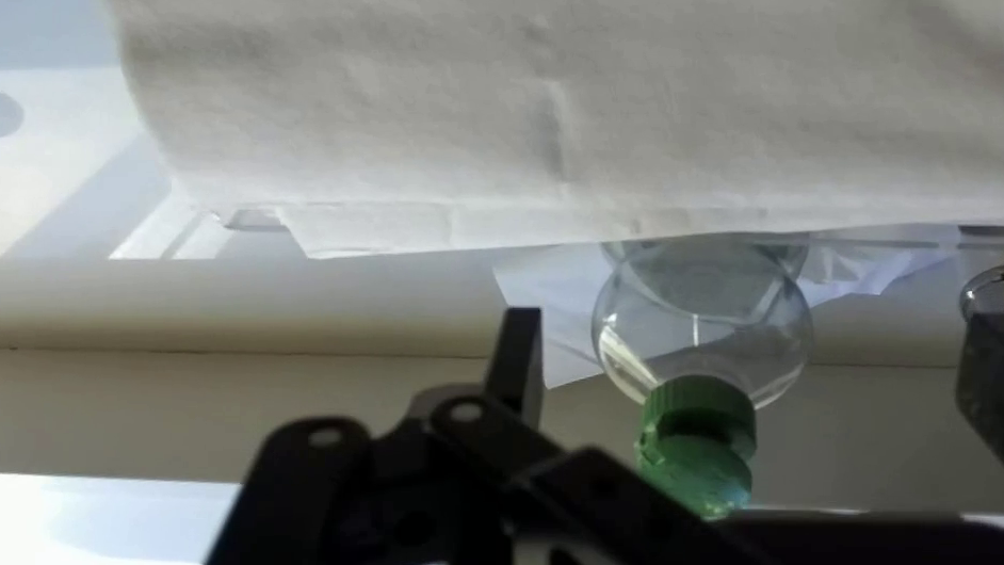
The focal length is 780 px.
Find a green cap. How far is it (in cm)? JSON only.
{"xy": [695, 447], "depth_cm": 18.9}
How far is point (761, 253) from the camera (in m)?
0.231
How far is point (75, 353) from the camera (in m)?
0.554
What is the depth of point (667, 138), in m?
0.180
